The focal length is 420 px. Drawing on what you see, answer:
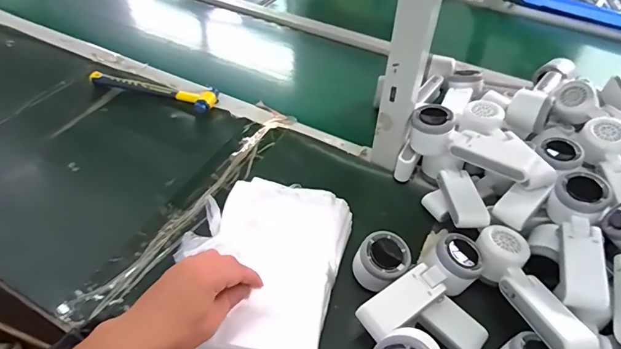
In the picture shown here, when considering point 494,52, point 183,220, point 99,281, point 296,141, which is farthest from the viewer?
point 494,52

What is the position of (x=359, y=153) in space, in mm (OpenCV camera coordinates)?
(79, -34, 677)

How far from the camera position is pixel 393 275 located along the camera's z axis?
471mm

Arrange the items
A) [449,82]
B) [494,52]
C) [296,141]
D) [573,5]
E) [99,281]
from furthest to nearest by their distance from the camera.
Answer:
1. [494,52]
2. [573,5]
3. [449,82]
4. [296,141]
5. [99,281]

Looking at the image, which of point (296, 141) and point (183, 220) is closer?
point (183, 220)

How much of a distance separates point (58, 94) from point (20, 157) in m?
0.16

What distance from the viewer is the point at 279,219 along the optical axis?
20.24 inches

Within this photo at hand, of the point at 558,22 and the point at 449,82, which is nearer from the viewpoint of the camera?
the point at 449,82

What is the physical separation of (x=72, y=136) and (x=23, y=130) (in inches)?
3.19

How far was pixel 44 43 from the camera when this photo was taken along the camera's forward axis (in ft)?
2.92

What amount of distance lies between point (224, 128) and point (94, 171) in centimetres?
21.2

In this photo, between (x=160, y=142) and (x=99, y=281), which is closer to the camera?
(x=99, y=281)

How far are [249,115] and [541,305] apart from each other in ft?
1.71

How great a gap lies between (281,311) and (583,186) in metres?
0.38

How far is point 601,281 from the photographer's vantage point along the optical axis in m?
0.43

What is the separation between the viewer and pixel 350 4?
1.33 meters

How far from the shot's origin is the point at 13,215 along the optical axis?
59.4cm

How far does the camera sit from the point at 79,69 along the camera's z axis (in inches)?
32.03

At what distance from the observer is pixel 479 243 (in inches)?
20.01

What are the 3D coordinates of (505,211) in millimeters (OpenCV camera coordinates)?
(241, 46, 519)

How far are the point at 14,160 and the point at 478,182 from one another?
2.301 ft

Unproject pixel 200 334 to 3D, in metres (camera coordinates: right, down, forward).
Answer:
(-0.095, 0.138, 0.363)

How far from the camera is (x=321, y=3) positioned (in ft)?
4.42
